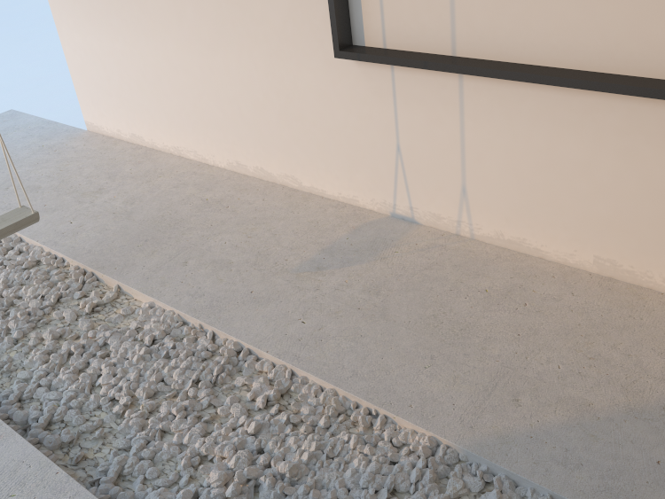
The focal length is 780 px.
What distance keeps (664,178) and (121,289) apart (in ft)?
7.35

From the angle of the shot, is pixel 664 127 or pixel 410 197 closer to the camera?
pixel 664 127

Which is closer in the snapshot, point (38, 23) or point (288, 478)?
point (288, 478)

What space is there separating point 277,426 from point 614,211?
144 centimetres

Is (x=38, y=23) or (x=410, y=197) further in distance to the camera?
(x=38, y=23)

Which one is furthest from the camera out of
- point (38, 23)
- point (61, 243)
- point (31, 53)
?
point (38, 23)

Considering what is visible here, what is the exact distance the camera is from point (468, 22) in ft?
9.64

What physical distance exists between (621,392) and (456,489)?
645 mm

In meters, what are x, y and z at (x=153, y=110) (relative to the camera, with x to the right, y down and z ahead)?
(-1.05, -0.82, 4.64)

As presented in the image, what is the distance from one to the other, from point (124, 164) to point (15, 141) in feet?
3.69

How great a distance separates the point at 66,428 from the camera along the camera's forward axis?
269 centimetres

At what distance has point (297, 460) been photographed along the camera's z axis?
2365mm

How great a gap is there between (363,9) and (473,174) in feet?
2.61

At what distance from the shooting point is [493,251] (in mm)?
3296

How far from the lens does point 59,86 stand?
8.92 meters

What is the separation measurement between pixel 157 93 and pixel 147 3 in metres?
0.52

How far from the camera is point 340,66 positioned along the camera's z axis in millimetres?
3486

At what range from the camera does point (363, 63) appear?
339 cm

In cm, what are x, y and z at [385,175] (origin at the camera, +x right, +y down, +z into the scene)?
(24, -33, 359)

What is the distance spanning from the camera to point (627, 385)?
2486 mm

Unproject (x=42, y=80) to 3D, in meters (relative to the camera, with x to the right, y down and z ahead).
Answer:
(-3.42, -1.99, 9.25)

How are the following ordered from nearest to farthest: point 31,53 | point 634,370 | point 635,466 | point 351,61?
point 635,466 < point 634,370 < point 351,61 < point 31,53

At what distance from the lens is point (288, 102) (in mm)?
3815
